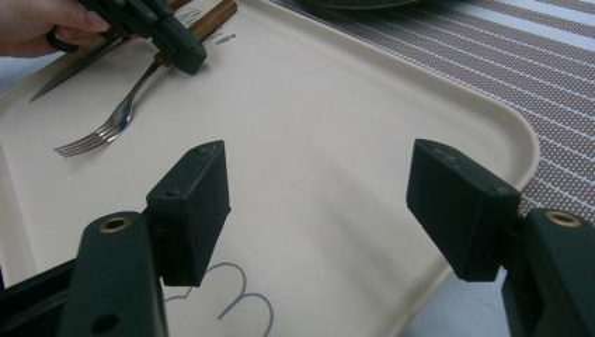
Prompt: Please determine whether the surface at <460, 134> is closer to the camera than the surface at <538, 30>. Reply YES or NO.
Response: YES

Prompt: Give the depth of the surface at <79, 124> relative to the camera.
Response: ~25.9 cm

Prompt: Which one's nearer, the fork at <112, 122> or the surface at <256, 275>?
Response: the surface at <256, 275>

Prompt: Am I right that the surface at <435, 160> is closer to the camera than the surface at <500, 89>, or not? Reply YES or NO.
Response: YES

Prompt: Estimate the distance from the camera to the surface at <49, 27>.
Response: ~25.9 cm

